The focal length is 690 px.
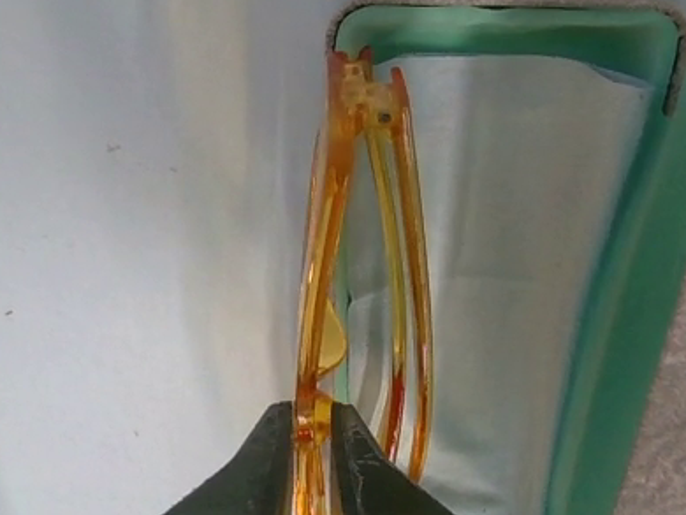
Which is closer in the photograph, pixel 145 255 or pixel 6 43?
pixel 6 43

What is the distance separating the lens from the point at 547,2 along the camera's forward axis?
138mm

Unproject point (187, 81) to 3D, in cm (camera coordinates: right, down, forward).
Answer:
(-3.7, -4.1, 16.4)

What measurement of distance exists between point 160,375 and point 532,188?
12.2cm

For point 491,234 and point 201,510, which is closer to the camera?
point 201,510

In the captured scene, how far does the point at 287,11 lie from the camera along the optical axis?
15.3 centimetres

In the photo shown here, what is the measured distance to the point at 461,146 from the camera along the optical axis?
0.16 m

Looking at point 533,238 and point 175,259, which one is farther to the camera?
point 175,259

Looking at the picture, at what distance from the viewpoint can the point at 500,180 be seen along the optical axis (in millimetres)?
161

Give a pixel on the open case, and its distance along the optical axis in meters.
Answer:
[627, 283], 0.142 meters

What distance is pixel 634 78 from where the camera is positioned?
0.14 m

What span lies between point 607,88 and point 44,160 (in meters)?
0.14

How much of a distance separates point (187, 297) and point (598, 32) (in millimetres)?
121

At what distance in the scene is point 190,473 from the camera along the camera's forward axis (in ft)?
0.74

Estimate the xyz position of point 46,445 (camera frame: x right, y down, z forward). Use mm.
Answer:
(-105, 66, 233)

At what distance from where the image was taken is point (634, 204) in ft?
0.48

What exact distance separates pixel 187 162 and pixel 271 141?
0.02 m

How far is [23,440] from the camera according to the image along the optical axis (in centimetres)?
23.4
